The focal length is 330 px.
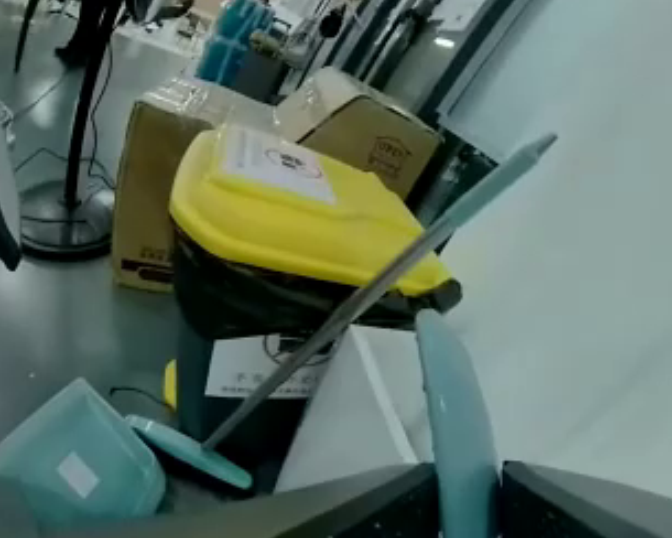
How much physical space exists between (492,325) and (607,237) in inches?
7.49

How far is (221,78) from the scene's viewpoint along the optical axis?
300.7 centimetres

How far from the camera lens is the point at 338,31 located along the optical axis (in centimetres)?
244.5

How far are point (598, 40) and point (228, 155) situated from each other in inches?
20.46

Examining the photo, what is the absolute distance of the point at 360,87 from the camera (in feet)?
2.94

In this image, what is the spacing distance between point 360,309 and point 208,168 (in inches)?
9.63

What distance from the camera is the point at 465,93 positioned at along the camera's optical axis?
1170 millimetres

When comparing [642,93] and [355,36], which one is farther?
[355,36]

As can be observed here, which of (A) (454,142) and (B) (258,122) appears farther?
(A) (454,142)

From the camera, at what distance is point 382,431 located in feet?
0.87

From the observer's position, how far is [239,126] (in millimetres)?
555

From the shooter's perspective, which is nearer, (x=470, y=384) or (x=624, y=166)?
(x=470, y=384)

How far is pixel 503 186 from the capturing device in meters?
0.26

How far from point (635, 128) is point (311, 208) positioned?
1.326 ft

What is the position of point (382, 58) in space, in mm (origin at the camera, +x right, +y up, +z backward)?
(192, 1256, -1877)

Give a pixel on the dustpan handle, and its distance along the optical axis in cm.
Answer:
(454, 378), 10.6 cm

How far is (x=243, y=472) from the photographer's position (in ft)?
1.89

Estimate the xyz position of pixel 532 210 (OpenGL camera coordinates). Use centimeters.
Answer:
(24.6, 8.3, -38.0)
